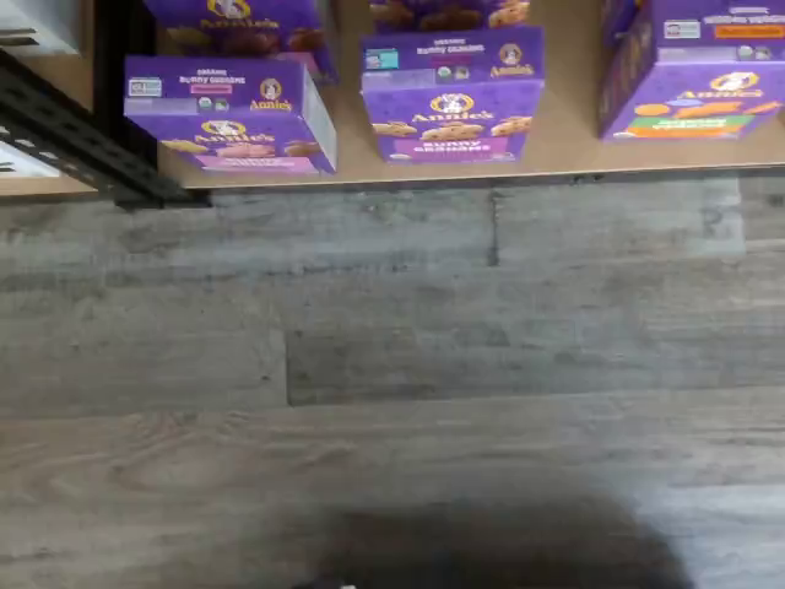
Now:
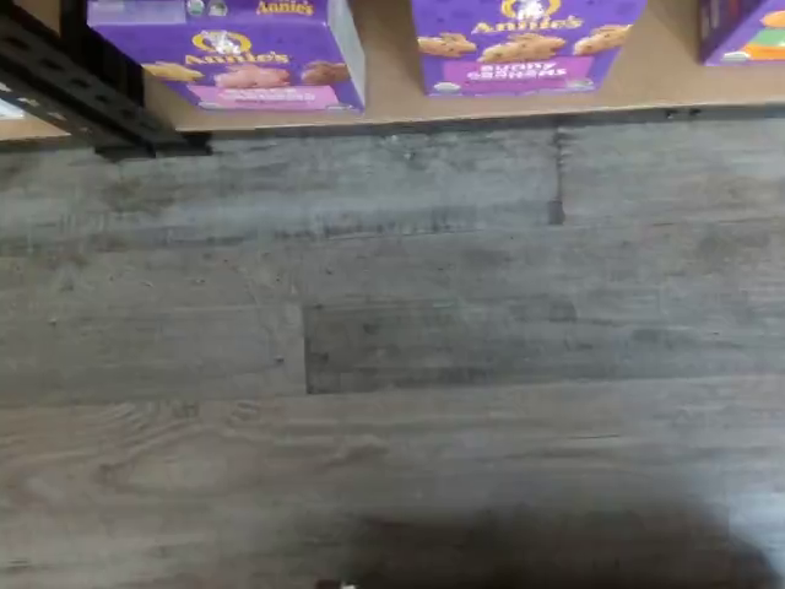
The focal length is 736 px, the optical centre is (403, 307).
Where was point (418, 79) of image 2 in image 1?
[378, 150]
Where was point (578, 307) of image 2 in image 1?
[510, 334]
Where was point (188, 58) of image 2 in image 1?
[197, 137]
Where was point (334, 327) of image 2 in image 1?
[310, 349]
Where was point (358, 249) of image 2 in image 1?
[331, 286]
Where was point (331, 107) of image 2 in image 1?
[308, 171]
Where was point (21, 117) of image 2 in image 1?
[57, 176]
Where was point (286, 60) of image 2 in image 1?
[272, 140]
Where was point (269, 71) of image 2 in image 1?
[259, 147]
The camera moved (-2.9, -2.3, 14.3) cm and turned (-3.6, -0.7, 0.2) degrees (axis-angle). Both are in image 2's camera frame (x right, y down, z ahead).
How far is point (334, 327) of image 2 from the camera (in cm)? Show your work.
Match in image 1: (310, 349)
Lens distortion: small
Corrected for the turn = (310, 349) rotated by (3.6, 0.7, -0.2) degrees = (319, 303)
Shift in y = 303 - 327 = -24 px
Pixels from centre = 303 - 307 = -4 px
Depth = (focal length * move down - pixels from centre * move ahead) / shift = (736 * (-2.3) - (-4) * 14.3) / (-24) = (-1692.8 - (-57.2)) / (-24) = -1635.6 / (-24) = 68.1 cm
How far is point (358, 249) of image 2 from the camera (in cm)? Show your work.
Match in image 1: (331, 286)
Lens distortion: small
Corrected for the turn = (331, 286) rotated by (3.6, 0.7, -0.2) degrees = (340, 240)
Shift in x = 340 - 358 = -18 px
Pixels from centre = 340 - 403 = -63 px
Depth = (focal length * move right - pixels from centre * move ahead) / shift = (736 * (-2.9) - (-63) * 14.3) / (-18) = (-2134.4 - (-900.9)) / (-18) = -1233.5 / (-18) = 68.5 cm
